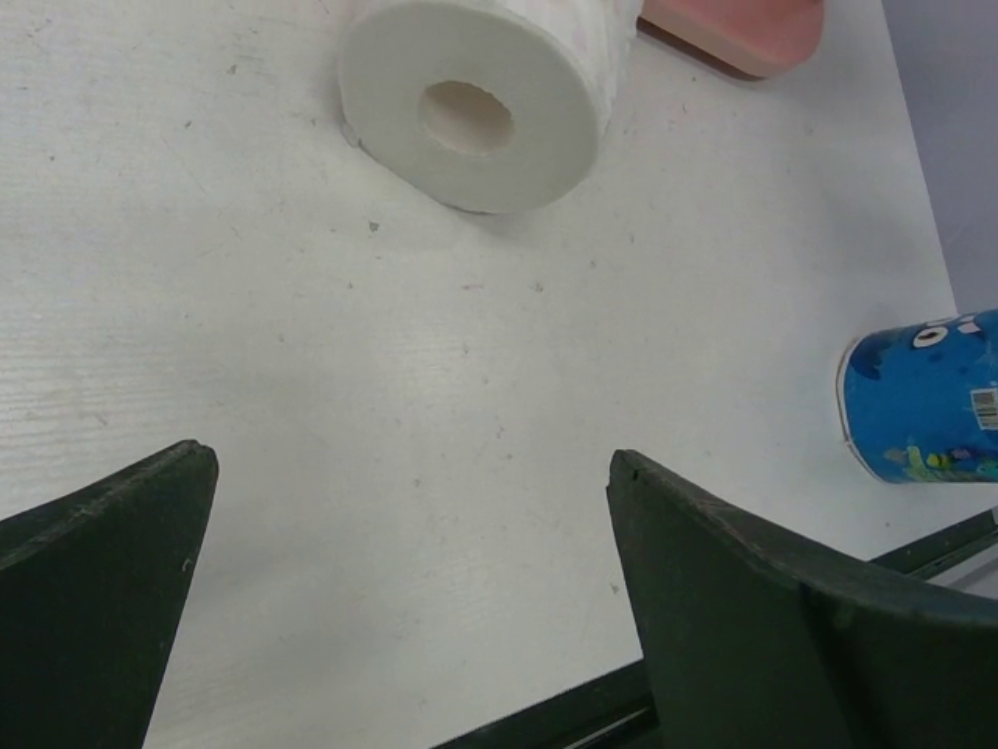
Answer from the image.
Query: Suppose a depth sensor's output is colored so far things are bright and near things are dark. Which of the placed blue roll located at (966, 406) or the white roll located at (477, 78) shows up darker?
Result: the white roll
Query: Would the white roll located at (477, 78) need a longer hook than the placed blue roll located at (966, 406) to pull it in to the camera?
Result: no
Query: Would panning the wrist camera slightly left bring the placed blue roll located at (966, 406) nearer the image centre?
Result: no
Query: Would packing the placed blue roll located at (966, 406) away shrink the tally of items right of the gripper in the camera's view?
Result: yes
